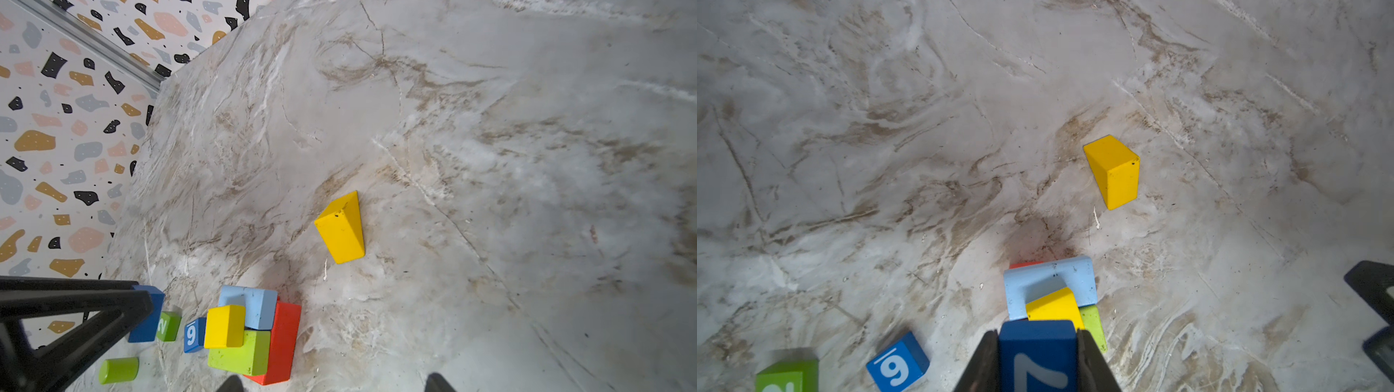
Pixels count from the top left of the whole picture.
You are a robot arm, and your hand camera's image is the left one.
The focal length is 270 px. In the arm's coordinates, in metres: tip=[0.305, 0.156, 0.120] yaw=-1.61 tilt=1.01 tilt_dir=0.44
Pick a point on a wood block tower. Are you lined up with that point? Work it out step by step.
Wood block tower: pixel (254, 334)
Going straight down, the gripper lands at: (428, 371)
Error right in the picture ≈ -0.116 m
Error up in the picture ≈ 0.022 m
Picture right, in the arm's axes = (cos(yaw), sin(yaw)) = (cos(-1.61), sin(-1.61)) = (-0.039, -0.999)
Picture up, in the arm's axes = (-sin(yaw), cos(yaw)) = (0.999, -0.039)
Move = error right · picture right + error up · picture up = -0.116 · (-0.039, -0.999) + 0.022 · (0.999, -0.039) = (0.027, 0.115) m
New position = tip + move = (0.305, 0.156) + (0.027, 0.115) = (0.332, 0.271) m
Distance to move = √(0.027² + 0.115²) = 0.118 m
Lined up (within 0.02 m)? 0.118 ≥ 0.02, so no
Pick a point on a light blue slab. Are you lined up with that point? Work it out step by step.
Light blue slab: pixel (259, 307)
Going straight down, the gripper lands at: (428, 371)
Error right in the picture ≈ -0.111 m
Error up in the picture ≈ 0.042 m
Picture right, in the arm's axes = (cos(yaw), sin(yaw)) = (cos(-1.61), sin(-1.61)) = (-0.039, -0.999)
Picture up, in the arm's axes = (-sin(yaw), cos(yaw)) = (0.999, -0.039)
Move = error right · picture right + error up · picture up = -0.111 · (-0.039, -0.999) + 0.042 · (0.999, -0.039) = (0.046, 0.109) m
New position = tip + move = (0.305, 0.156) + (0.046, 0.109) = (0.351, 0.265) m
Distance to move = √(0.046² + 0.109²) = 0.118 m
Lined up (within 0.02 m)? 0.118 ≥ 0.02, so no
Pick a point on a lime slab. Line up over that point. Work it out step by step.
Lime slab: pixel (240, 356)
Going straight down, the gripper lands at: (428, 371)
Error right in the picture ≈ -0.128 m
Error up in the picture ≈ 0.009 m
Picture right, in the arm's axes = (cos(yaw), sin(yaw)) = (cos(-1.61), sin(-1.61)) = (-0.039, -0.999)
Picture up, in the arm's axes = (-sin(yaw), cos(yaw)) = (0.999, -0.039)
Move = error right · picture right + error up · picture up = -0.128 · (-0.039, -0.999) + 0.009 · (0.999, -0.039) = (0.014, 0.128) m
New position = tip + move = (0.305, 0.156) + (0.014, 0.128) = (0.319, 0.284) m
Distance to move = √(0.014² + 0.128²) = 0.129 m
Lined up before the move (within 0.02 m)? 0.129 ≥ 0.02, so no
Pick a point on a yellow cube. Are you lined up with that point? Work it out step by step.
Yellow cube: pixel (225, 327)
Going straight down, the gripper lands at: (428, 371)
Error right in the picture ≈ -0.130 m
Error up in the picture ≈ 0.028 m
Picture right, in the arm's axes = (cos(yaw), sin(yaw)) = (cos(-1.61), sin(-1.61)) = (-0.039, -0.999)
Picture up, in the arm's axes = (-sin(yaw), cos(yaw)) = (0.999, -0.039)
Move = error right · picture right + error up · picture up = -0.130 · (-0.039, -0.999) + 0.028 · (0.999, -0.039) = (0.033, 0.129) m
New position = tip + move = (0.305, 0.156) + (0.033, 0.129) = (0.338, 0.285) m
Distance to move = √(0.033² + 0.129²) = 0.133 m
Lined up (within 0.02 m)? 0.133 ≥ 0.02, so no
